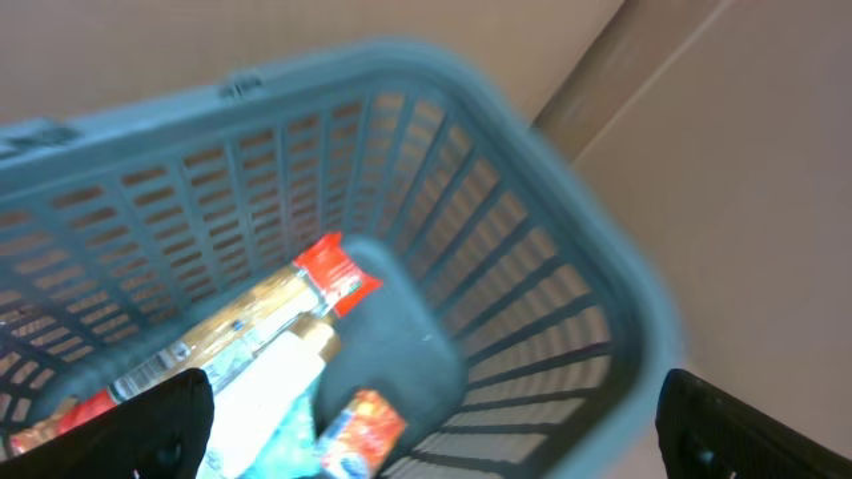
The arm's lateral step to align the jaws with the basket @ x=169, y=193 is 17.3 cm left.
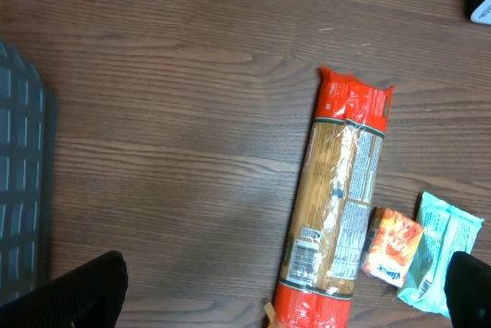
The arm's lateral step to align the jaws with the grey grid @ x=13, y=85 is 22.5 cm left.
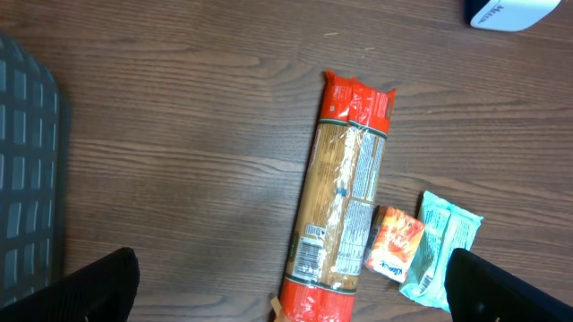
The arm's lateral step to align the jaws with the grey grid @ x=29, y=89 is 22.6 cm left.
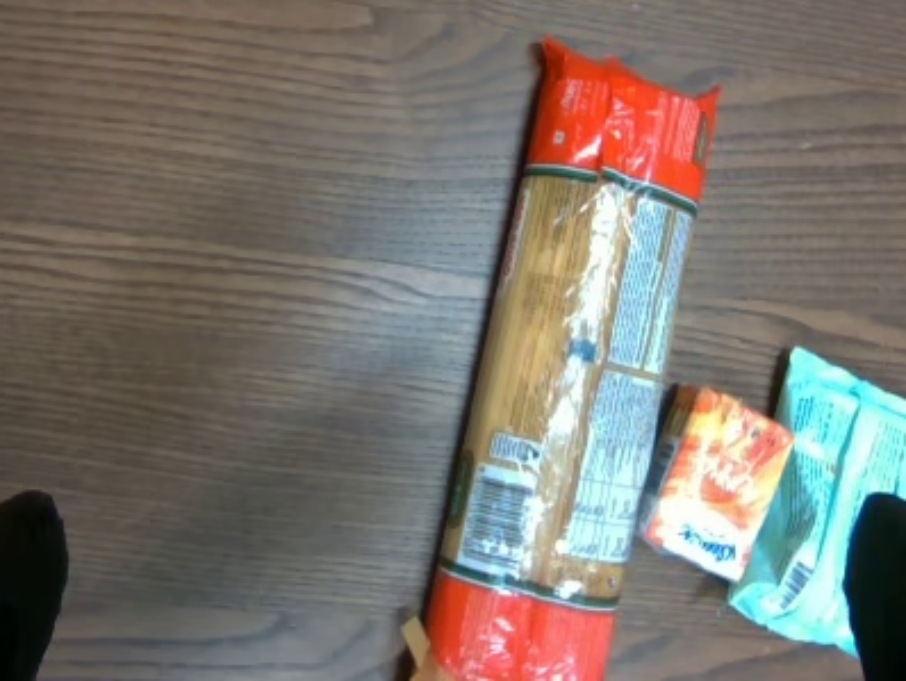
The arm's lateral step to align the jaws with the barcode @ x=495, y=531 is 2.1 cm right.
